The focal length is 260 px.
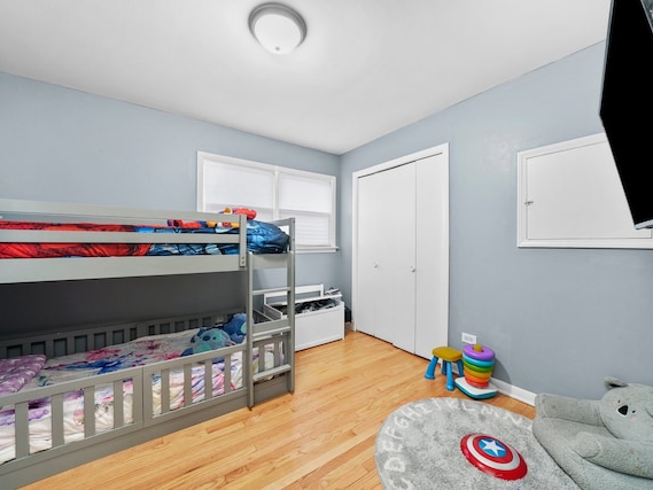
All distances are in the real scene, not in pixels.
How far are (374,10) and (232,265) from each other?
67.3 inches

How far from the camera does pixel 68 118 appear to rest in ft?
6.92

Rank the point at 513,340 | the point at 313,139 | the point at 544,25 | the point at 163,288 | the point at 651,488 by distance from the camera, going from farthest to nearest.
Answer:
the point at 313,139 → the point at 163,288 → the point at 513,340 → the point at 544,25 → the point at 651,488

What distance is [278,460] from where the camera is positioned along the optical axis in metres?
1.42

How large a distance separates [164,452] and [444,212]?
105 inches

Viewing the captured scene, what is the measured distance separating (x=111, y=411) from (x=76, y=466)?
261mm

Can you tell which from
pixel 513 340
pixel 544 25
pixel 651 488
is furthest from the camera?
pixel 513 340

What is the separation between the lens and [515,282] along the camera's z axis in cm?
199

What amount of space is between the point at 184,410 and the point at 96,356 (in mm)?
945

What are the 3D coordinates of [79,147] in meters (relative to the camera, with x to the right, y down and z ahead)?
(-2.01, -0.79, 2.15)

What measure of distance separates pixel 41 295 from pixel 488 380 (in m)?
3.53

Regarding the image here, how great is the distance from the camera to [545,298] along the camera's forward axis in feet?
6.04

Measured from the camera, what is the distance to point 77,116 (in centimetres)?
214

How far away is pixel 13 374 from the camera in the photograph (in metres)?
1.65

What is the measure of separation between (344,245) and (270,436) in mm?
2381

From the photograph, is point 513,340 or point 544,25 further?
point 513,340

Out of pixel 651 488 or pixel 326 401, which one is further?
pixel 326 401

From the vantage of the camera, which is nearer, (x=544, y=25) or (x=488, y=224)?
(x=544, y=25)

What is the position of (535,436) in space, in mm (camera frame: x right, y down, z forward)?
(1212, 1111, 1504)

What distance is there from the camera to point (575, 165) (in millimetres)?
1698

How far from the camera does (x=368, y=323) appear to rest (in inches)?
129

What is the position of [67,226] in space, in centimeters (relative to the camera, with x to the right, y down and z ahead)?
(-144, -10, 146)

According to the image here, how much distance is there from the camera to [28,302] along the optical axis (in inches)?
78.6
